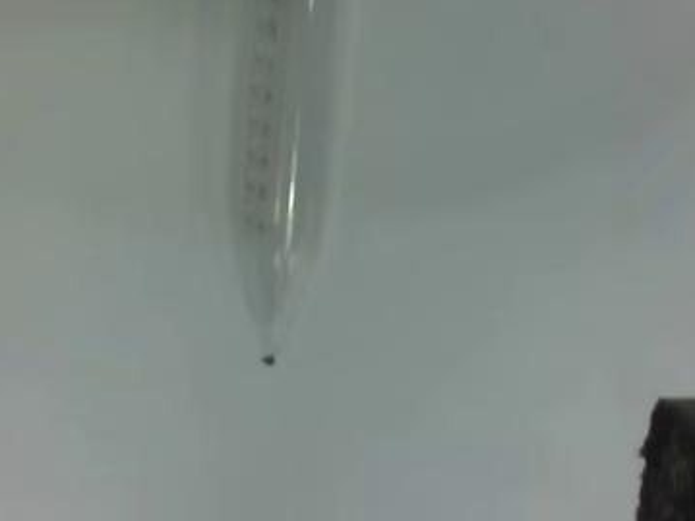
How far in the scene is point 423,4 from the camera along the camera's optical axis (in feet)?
0.75

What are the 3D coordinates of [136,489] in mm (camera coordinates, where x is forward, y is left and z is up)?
(249, 44, -48)

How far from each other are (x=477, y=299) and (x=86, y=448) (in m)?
0.09

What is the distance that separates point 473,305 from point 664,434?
0.419 ft

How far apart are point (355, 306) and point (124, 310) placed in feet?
0.15

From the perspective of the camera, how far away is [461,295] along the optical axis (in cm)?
24.6

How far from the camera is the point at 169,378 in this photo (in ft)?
0.80

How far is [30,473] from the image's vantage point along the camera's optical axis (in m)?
0.25

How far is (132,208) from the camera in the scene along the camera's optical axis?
0.23 meters

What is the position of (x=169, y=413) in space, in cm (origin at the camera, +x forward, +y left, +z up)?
(24.6, 3.7, -3.2)

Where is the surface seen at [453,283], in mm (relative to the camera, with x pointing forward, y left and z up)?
(245, -22, -5)

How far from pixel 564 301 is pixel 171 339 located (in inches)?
3.19

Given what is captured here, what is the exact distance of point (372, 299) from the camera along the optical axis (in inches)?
9.62

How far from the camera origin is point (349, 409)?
0.821ft

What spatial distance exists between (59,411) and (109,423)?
0.01 metres

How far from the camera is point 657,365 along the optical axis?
25.5 centimetres

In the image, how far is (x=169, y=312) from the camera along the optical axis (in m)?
0.24

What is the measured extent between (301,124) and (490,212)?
0.140 feet
